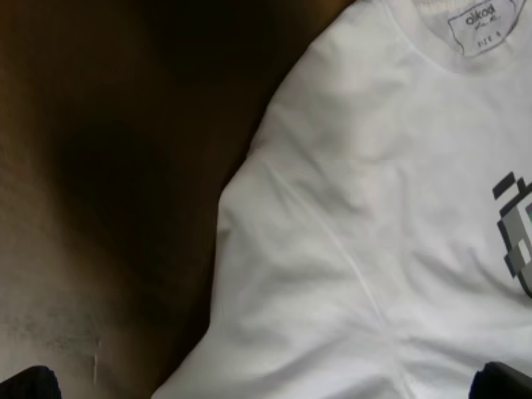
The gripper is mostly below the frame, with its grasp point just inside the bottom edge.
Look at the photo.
Hey, is the white fabric at <369, 304> within 3.2 inches of your fingertips right now? Answer yes or no. Answer: no
